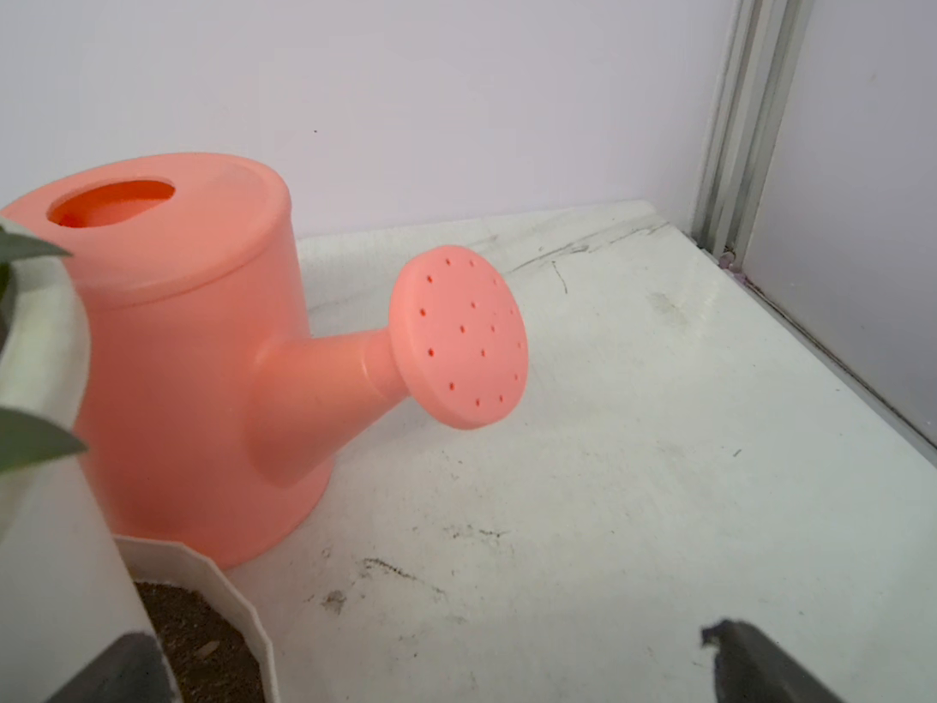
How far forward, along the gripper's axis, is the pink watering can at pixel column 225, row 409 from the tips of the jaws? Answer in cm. About 9.7 cm.
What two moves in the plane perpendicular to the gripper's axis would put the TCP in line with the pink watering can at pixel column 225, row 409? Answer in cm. Left 6.5 cm; down 2.0 cm.
